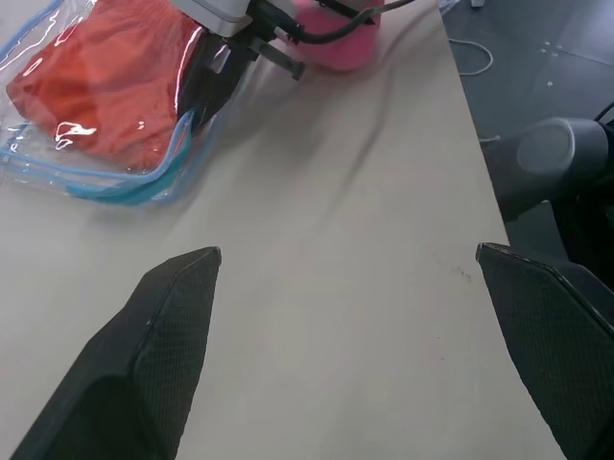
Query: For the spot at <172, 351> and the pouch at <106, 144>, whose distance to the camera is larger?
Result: The pouch at <106, 144>
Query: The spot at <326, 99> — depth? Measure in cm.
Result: 31.6 centimetres
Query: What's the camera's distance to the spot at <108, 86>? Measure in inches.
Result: 10.6 inches
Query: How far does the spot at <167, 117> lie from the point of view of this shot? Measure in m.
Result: 0.266 metres
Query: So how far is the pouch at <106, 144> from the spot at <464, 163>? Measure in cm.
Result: 26.1 centimetres
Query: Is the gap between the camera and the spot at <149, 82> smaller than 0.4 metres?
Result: Yes
